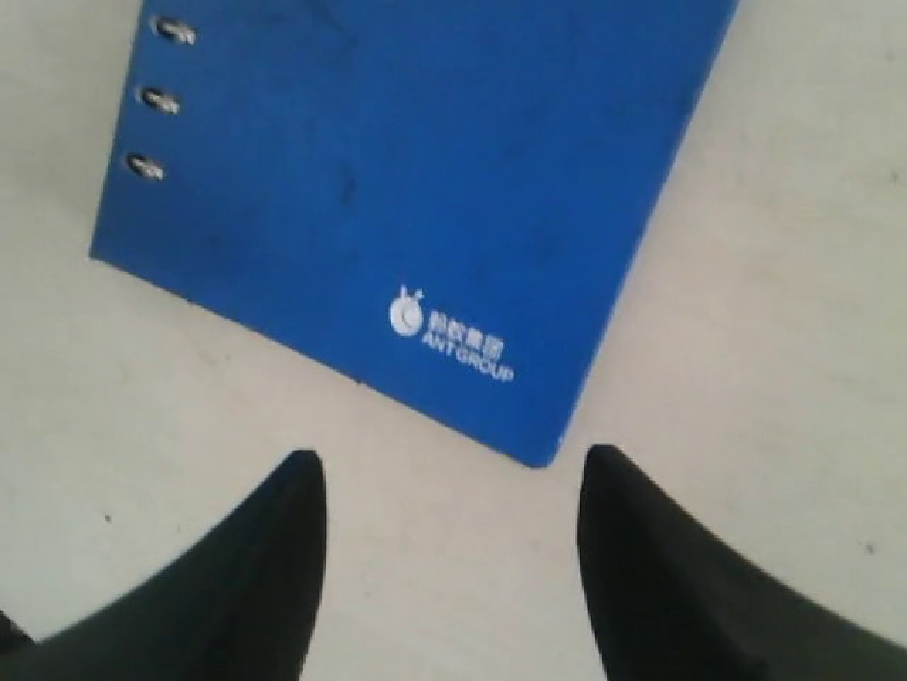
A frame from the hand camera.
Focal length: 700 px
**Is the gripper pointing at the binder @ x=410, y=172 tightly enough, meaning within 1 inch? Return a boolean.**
False

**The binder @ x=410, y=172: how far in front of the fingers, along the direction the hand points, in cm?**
8.0 centimetres or so.

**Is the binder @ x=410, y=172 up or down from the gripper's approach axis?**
It's up.

